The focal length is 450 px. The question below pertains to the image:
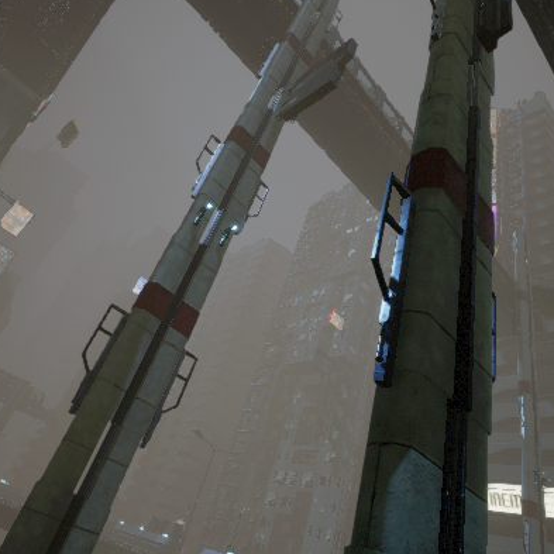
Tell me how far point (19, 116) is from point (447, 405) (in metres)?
47.7

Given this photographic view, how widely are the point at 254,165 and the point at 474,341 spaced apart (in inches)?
599

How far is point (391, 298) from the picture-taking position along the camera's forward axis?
627cm

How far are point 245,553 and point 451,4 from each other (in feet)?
221

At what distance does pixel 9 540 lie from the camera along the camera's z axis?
11.2 m

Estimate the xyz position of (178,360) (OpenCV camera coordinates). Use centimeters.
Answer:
(-337, 281, 1549)

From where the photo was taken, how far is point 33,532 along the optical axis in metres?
11.4

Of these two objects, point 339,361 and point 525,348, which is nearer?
point 525,348

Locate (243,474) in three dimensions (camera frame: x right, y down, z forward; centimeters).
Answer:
(-499, 2893, 6744)

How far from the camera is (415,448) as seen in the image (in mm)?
5315

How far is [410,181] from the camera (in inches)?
318

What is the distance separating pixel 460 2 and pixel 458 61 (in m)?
2.61

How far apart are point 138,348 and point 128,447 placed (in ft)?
9.56

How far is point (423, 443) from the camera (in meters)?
5.46

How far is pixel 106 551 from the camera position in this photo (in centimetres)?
4409

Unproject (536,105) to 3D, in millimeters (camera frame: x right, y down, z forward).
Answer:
(39822, -26512, 68688)

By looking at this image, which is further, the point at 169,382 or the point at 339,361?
the point at 339,361

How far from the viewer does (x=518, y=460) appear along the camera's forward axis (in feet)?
143

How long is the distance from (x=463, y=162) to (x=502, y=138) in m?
67.3

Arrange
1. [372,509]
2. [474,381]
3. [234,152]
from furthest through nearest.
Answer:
[234,152] → [474,381] → [372,509]

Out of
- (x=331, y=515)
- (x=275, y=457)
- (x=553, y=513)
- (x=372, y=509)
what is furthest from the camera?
(x=275, y=457)

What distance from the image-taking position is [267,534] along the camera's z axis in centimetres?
6079

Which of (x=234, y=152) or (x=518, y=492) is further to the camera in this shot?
(x=518, y=492)
